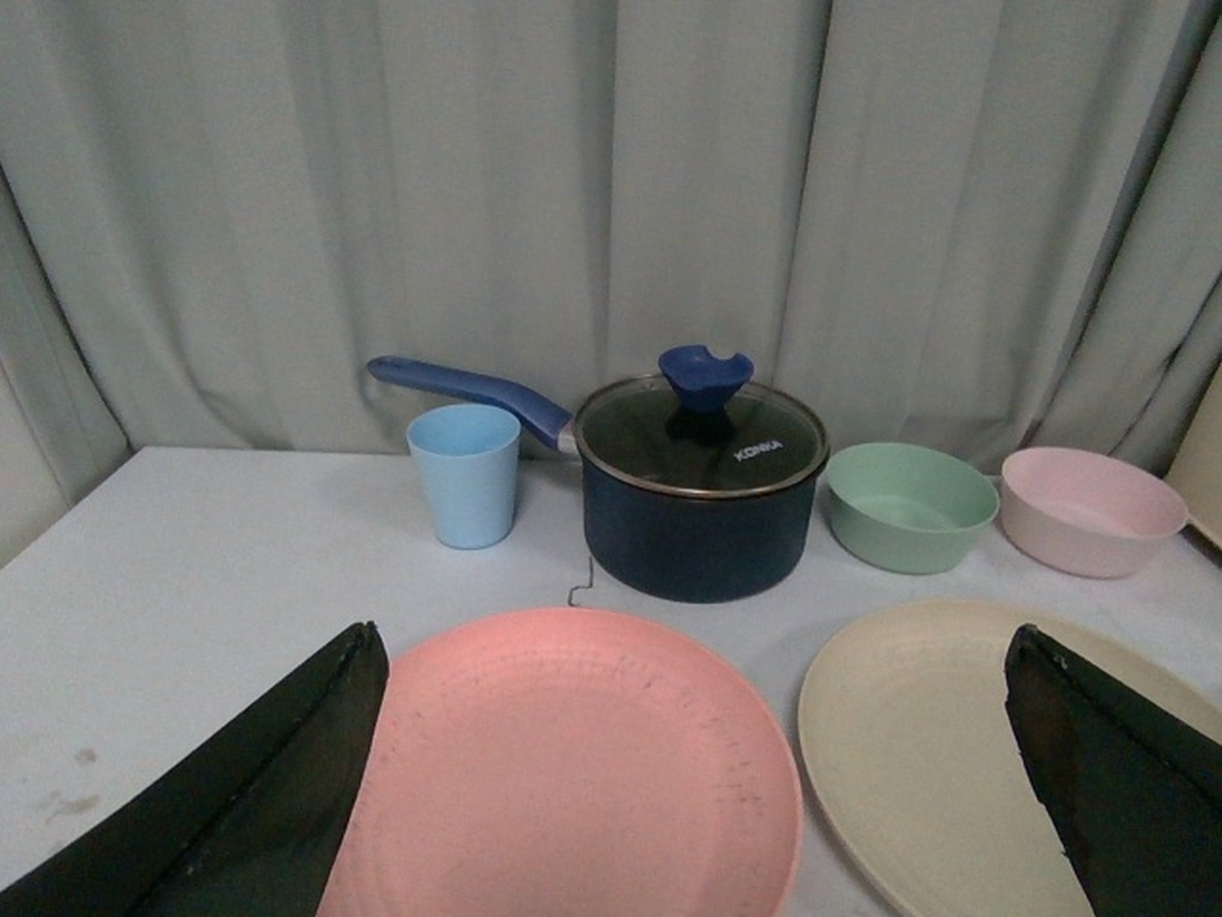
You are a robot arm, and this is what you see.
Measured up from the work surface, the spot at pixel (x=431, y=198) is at 223 mm.
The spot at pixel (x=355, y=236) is 193 mm above the work surface.
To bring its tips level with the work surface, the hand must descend 268 mm.
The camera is 340 mm above the work surface.
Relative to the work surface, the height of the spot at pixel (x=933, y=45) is 320 mm.
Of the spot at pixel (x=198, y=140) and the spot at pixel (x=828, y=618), the spot at pixel (x=198, y=140) is higher.
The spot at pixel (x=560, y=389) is 78 mm above the work surface.
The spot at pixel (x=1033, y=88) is 297 mm above the work surface.
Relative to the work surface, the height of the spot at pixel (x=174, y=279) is 158 mm.
